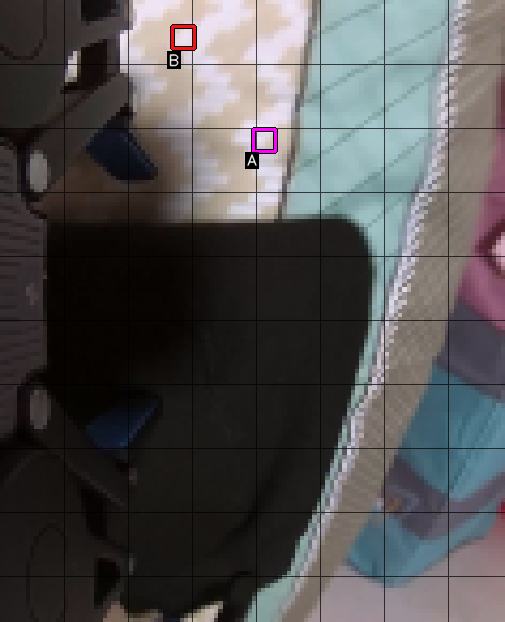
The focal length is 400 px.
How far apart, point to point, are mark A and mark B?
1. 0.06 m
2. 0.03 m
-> 1
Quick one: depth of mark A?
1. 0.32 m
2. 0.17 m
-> 2
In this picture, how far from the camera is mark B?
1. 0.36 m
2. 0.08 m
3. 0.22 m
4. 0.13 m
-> 4
